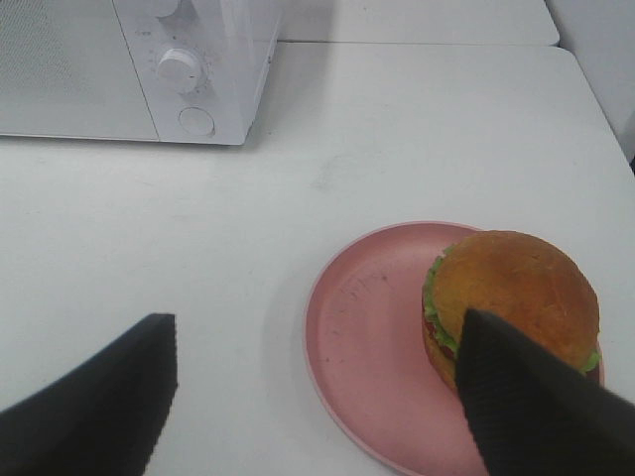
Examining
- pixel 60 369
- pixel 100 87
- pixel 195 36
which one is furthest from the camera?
pixel 100 87

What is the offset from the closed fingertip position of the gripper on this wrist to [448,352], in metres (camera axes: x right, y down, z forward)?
(0.085, 0.055, 0.201)

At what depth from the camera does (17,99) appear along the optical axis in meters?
0.51

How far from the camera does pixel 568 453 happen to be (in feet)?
0.25

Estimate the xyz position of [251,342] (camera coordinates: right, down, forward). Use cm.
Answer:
(-5.2, 9.8, 39.2)

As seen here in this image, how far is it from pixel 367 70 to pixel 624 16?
11.26 inches

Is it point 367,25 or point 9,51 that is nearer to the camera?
point 9,51

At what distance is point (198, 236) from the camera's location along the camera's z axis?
0.47 meters

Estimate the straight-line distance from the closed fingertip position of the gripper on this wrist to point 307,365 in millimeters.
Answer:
243

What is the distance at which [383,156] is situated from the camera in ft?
1.75

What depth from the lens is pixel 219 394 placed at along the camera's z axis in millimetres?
367

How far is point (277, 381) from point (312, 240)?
13.6 centimetres

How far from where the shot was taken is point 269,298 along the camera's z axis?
0.42 m

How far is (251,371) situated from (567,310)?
22.2 centimetres

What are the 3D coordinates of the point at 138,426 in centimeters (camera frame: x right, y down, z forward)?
(-3.4, 4.0, 9.6)

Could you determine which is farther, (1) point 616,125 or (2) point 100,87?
(1) point 616,125

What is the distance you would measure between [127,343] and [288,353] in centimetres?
29.8

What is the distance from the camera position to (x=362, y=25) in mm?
719

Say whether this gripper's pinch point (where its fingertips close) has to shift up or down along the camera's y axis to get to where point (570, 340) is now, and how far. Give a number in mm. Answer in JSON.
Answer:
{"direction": "down", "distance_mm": 37}

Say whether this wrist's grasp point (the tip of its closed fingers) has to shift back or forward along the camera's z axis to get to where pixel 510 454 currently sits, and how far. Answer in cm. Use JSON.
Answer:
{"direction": "back", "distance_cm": 2.4}

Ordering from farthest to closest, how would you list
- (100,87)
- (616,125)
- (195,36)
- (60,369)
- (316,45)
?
1. (316,45)
2. (616,125)
3. (100,87)
4. (195,36)
5. (60,369)

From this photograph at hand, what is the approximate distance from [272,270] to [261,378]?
0.10 m

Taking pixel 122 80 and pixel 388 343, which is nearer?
pixel 388 343

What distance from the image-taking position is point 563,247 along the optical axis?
1.462ft

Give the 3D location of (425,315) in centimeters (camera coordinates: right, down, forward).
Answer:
(7.4, 6.6, 34.0)

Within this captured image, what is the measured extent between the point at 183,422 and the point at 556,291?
264mm

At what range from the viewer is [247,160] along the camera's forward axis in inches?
21.07
